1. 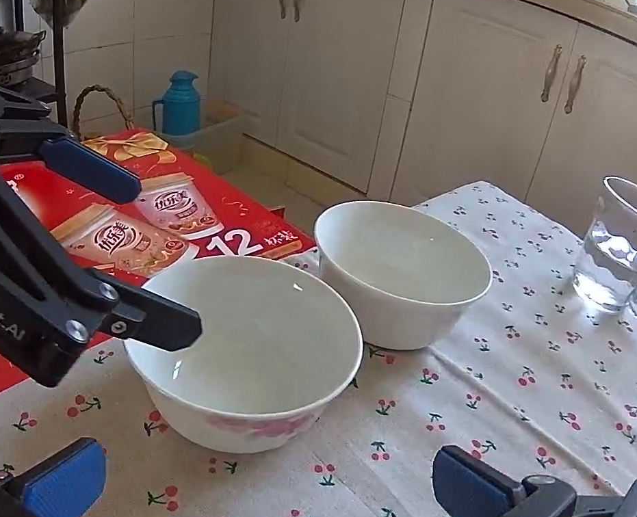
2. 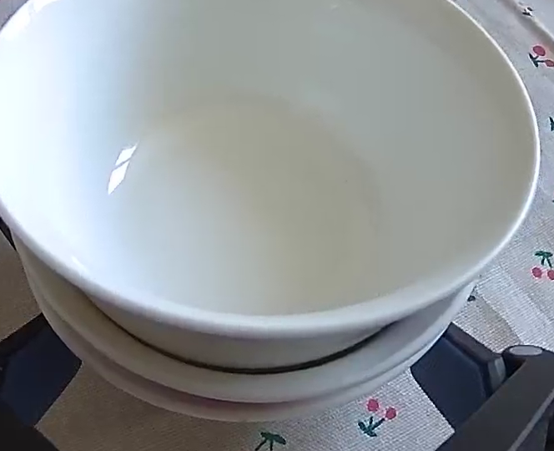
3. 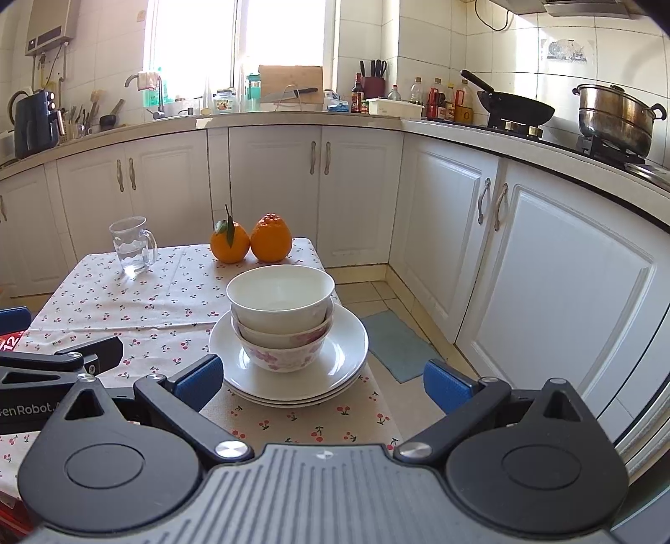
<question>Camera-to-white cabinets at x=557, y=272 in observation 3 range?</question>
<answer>0.59 m.</answer>
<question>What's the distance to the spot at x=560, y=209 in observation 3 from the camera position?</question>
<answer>0.55 m.</answer>
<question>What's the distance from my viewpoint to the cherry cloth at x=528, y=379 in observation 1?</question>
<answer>0.30 m.</answer>
